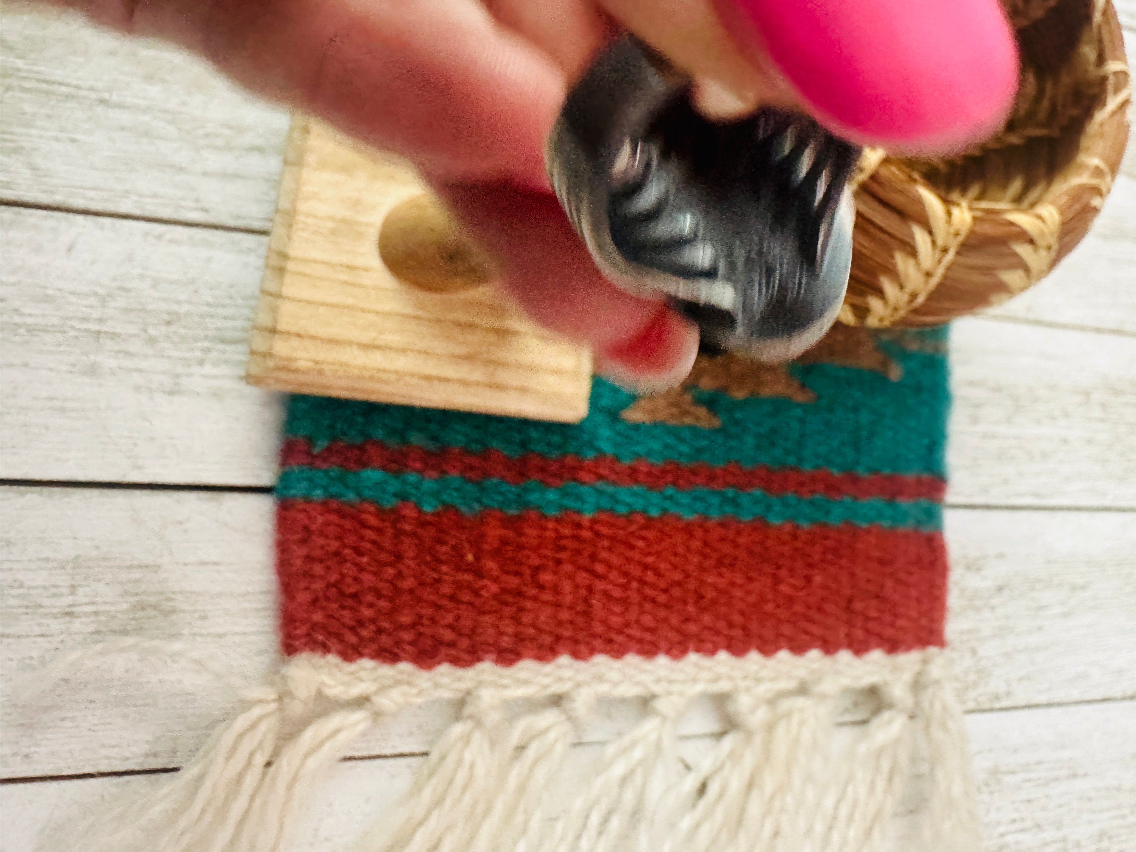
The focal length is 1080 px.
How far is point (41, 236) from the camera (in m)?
0.154
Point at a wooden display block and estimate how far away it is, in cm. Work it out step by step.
Position in the image: (386, 309)
Edge pixels: (277, 210), (574, 421)
Apparent size = √((574 − 277)² + (421 − 210)²) = 364 px
Physical size ≈ 4.9 cm
Distance = focal length × physical size / apparent size = 1080 × 4.9 / 364 = 14.5 cm
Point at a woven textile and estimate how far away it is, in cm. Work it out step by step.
Position in the image: (618, 528)
Edge pixels: (282, 547), (936, 506)
Apparent size = √((936 − 282)² + (547 − 506)²) = 655 px
Physical size ≈ 10.1 cm
Distance = focal length × physical size / apparent size = 1080 × 10.1 / 655 = 16.7 cm
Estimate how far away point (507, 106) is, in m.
0.082
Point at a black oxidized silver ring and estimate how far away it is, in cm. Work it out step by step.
Position in the image: (707, 204)
Edge pixels: (568, 95), (838, 307)
Apparent size = √((838 − 568)² + (307 − 95)²) = 343 px
Physical size ≈ 2.6 cm
Distance = focal length × physical size / apparent size = 1080 × 2.6 / 343 = 8.2 cm
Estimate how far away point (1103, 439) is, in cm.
20.5
